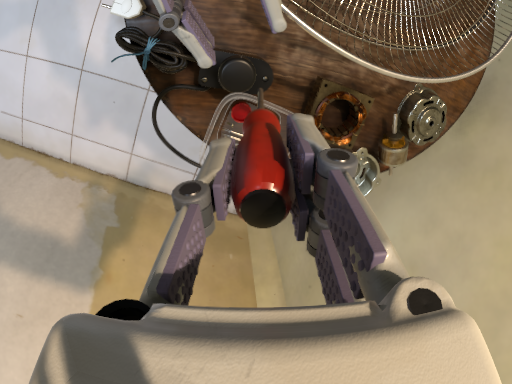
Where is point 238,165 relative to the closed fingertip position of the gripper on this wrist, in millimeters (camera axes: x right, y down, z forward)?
(-10, 0, -14)

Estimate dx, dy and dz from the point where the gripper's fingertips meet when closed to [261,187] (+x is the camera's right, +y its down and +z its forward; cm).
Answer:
(-0.1, 1.0, -3.1)

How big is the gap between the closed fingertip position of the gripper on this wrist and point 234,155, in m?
0.02

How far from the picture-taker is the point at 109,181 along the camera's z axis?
3.521 feet

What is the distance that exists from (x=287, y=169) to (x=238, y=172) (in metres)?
0.02

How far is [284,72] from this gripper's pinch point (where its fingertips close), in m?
0.29

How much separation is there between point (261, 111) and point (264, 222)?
92 millimetres

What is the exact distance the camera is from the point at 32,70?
740 mm

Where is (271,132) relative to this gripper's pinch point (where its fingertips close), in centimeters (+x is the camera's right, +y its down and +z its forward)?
(0.6, -2.0, 0.7)

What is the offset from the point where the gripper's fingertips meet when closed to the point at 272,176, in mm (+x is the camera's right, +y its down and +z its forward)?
(4, 6, -29)

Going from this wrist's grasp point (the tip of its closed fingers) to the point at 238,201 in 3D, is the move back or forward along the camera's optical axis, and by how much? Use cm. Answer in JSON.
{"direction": "back", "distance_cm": 2.7}

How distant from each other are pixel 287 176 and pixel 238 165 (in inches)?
0.93

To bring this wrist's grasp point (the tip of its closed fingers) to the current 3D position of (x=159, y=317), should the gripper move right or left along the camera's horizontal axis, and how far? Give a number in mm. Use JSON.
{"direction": "left", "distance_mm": 20}

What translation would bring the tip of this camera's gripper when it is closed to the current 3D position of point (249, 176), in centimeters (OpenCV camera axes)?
(-0.5, 0.6, -2.8)

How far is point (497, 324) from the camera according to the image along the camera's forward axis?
27.5 cm

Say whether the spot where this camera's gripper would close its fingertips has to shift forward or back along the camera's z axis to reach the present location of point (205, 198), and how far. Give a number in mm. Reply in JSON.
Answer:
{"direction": "back", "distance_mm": 35}

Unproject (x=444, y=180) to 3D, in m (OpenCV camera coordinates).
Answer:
(0.415, -0.025, 0.480)

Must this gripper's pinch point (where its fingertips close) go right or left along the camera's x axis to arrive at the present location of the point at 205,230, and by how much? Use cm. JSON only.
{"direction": "left", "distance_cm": 2.2}

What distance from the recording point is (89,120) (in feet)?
3.04

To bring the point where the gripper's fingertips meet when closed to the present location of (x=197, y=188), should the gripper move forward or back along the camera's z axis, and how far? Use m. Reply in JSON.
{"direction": "back", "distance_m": 0.033}
